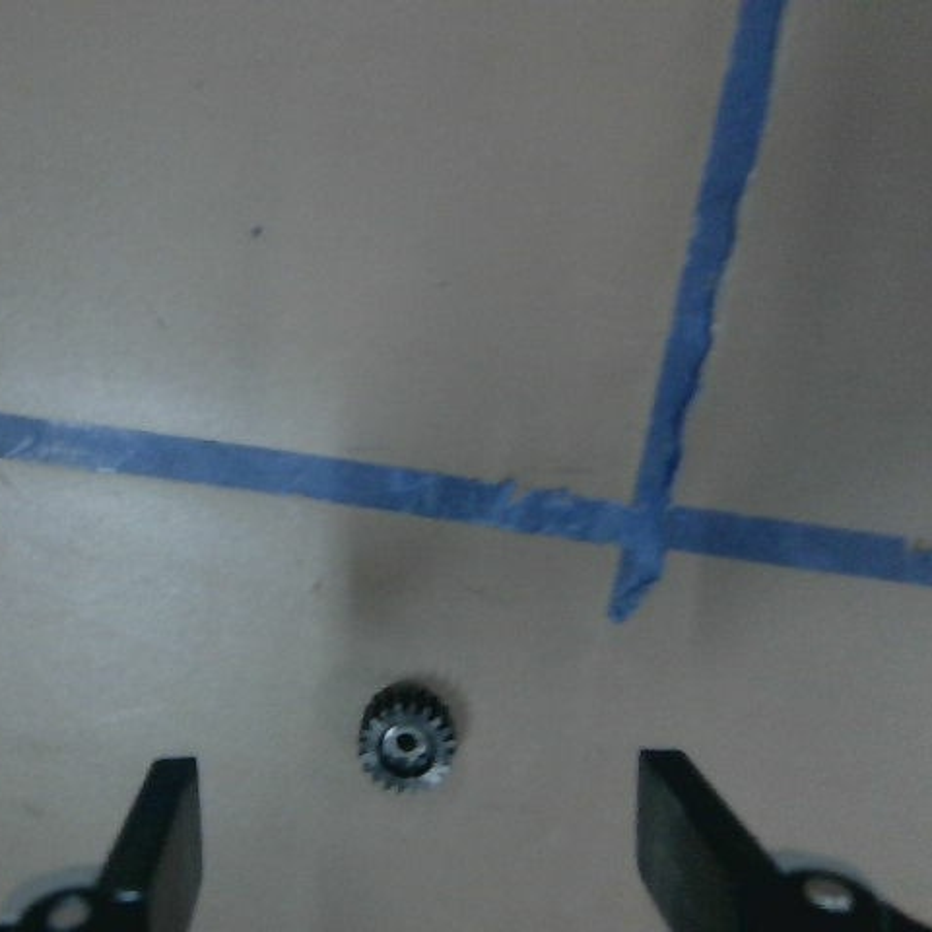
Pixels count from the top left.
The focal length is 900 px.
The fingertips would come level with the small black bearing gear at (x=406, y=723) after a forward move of 4.0 centimetres.
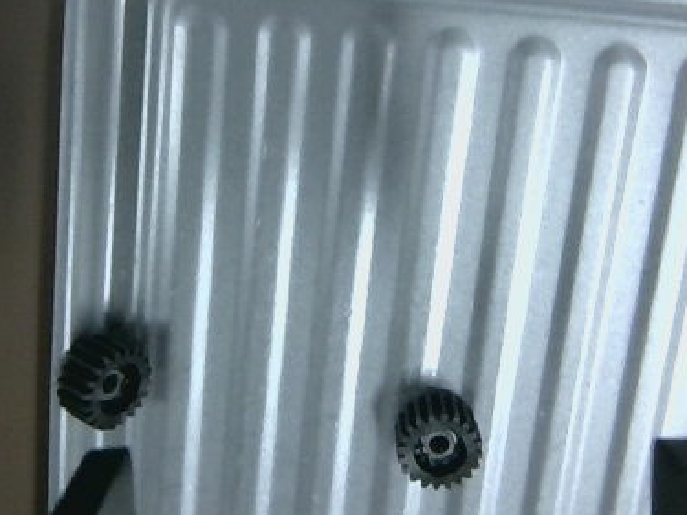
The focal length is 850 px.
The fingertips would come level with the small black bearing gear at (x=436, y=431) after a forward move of 5.5 centimetres.
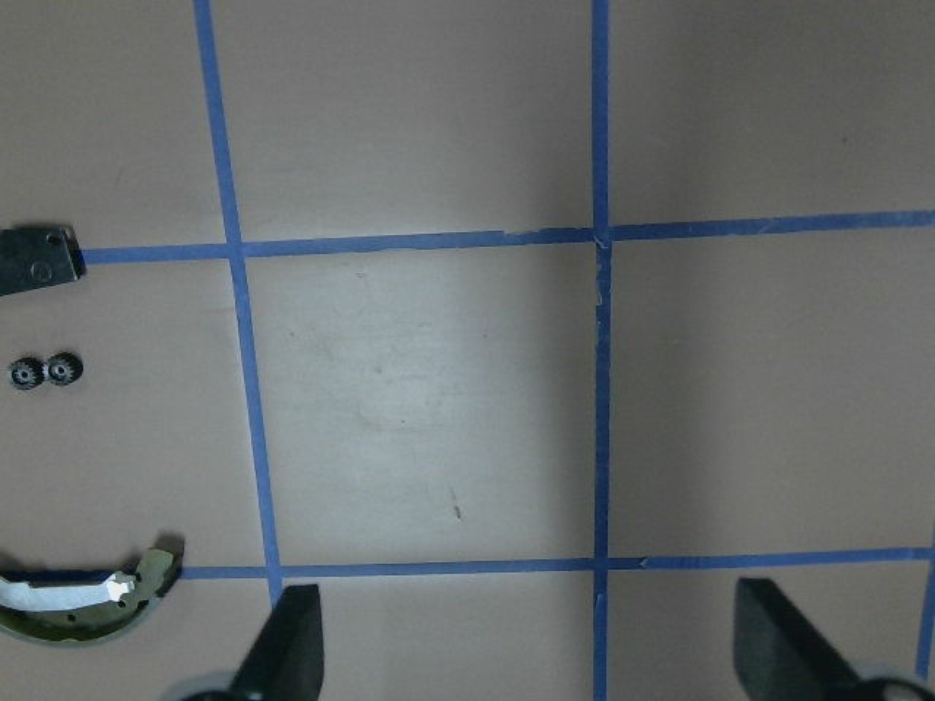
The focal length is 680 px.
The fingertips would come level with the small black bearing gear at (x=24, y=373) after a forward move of 30.3 centimetres.
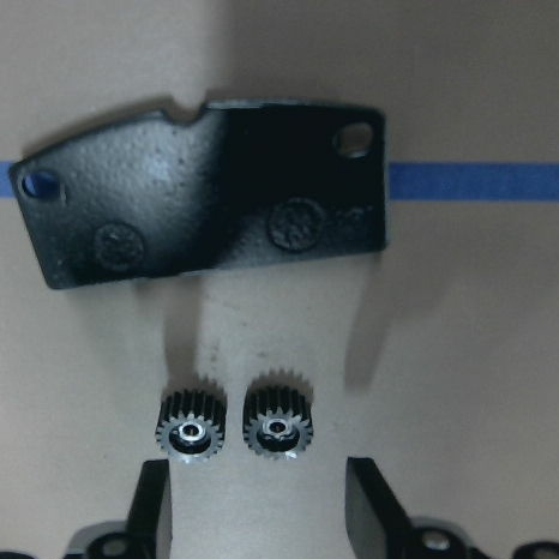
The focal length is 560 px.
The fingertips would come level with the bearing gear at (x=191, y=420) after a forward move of 1.0 centimetres.
